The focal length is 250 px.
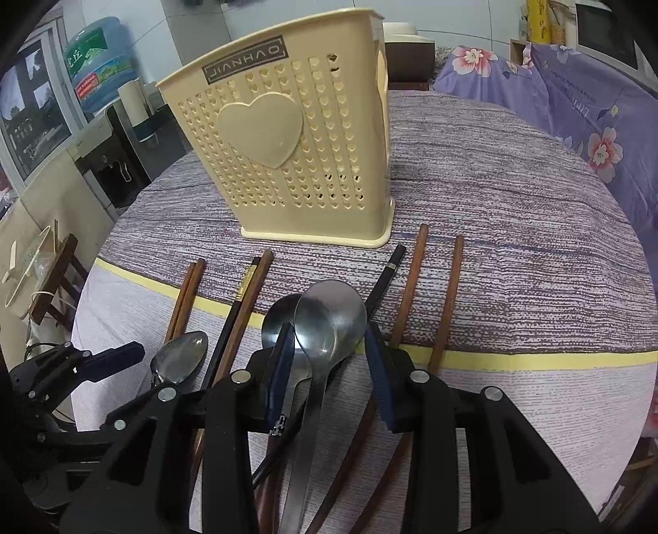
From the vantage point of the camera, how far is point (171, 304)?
19.0 cm

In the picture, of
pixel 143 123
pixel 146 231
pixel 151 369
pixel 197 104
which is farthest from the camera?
pixel 143 123

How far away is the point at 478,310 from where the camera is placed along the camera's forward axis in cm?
13.7

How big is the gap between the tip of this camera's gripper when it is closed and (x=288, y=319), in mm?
27

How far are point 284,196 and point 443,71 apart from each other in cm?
69.3

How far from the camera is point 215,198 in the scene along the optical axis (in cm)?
28.3

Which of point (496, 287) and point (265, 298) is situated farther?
point (265, 298)

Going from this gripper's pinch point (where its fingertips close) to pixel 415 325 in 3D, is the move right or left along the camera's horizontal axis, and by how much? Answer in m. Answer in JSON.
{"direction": "right", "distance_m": 0.049}

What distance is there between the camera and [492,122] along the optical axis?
29.3 centimetres

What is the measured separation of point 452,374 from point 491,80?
0.738 metres

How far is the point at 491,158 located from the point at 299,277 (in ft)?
0.836

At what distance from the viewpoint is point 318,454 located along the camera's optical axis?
10.5 cm

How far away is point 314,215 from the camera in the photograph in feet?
0.585

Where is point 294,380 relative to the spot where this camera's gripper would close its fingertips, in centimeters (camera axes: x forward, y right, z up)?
(0.3, -2.1, -2.9)

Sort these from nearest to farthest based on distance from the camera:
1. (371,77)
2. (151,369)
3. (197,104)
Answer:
(371,77)
(197,104)
(151,369)

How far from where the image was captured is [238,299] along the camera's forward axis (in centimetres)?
17.3

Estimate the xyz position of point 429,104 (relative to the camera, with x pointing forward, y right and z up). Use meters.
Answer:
(0.365, 0.180, 0.290)

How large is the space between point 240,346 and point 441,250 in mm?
155

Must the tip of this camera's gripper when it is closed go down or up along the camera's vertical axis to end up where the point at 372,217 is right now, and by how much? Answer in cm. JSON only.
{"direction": "up", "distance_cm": 6.8}

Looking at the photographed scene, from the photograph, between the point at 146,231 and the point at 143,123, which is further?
the point at 143,123

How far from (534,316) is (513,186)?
0.485 feet

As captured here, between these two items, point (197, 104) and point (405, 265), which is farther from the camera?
point (405, 265)

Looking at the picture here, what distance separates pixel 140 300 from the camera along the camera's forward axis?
20.1 cm

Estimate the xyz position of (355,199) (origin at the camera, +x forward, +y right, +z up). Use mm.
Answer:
(156, 16, 41)

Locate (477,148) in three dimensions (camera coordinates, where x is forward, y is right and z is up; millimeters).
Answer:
(252, 184, 146)

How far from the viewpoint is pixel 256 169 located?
0.509 feet

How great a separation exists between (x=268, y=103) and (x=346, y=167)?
0.189 ft
